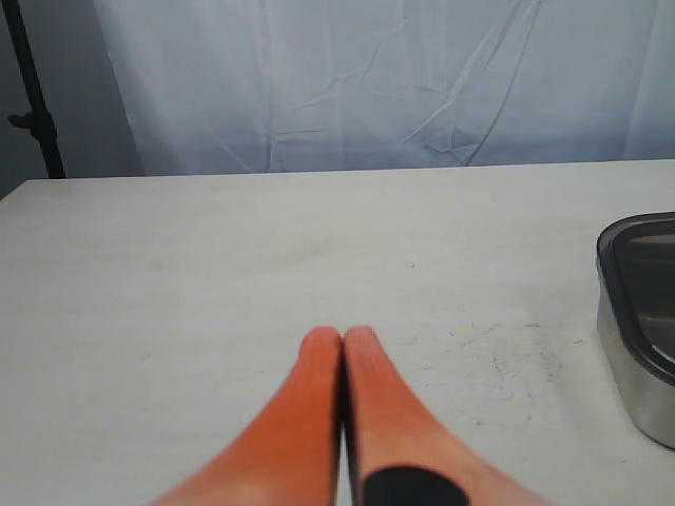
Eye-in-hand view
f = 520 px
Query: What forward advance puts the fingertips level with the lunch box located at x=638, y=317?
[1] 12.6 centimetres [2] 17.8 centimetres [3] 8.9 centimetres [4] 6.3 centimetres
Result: [2]
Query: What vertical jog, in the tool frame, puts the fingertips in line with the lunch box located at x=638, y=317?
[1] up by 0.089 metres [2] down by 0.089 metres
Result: [2]
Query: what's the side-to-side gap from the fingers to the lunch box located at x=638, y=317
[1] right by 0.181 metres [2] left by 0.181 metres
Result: [1]
